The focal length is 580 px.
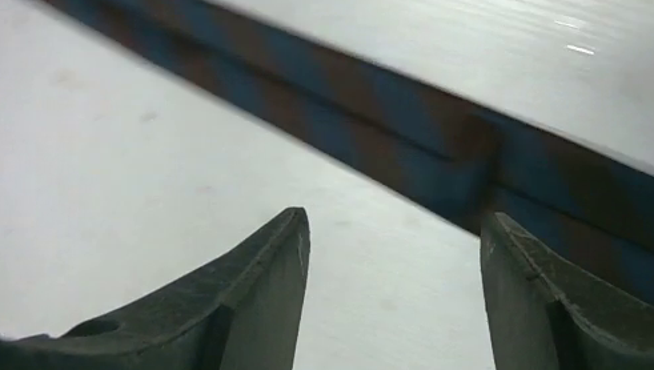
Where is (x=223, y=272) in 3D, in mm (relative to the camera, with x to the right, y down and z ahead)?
(-17, 15, 104)

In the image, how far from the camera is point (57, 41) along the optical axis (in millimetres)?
362

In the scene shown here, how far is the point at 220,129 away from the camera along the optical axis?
1.053 ft

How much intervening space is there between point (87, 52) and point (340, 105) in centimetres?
16.6

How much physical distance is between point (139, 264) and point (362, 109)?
183 millimetres

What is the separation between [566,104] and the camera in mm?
232

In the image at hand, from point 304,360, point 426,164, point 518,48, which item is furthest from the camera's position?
point 304,360

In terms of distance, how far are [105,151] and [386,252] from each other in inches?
7.32

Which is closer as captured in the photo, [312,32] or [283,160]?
[312,32]

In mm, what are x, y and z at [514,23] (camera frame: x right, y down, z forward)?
(80, -69, 235)

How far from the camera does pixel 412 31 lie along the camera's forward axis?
0.844 ft

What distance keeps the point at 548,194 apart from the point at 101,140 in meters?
0.261

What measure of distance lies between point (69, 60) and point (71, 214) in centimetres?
9.8

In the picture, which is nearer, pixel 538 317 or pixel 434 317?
pixel 538 317

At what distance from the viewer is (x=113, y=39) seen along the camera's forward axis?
0.341 metres

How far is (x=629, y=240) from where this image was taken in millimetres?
232

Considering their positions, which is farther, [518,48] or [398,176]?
[398,176]

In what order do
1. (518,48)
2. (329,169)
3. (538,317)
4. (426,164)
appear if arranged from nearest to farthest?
1. (538,317)
2. (518,48)
3. (426,164)
4. (329,169)

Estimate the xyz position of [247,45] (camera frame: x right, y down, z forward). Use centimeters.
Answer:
(-4.0, -7.2, 30.1)

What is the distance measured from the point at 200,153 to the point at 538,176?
0.184 meters

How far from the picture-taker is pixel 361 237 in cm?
29.5

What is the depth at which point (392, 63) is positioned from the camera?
0.265 meters

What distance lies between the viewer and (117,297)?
390 mm
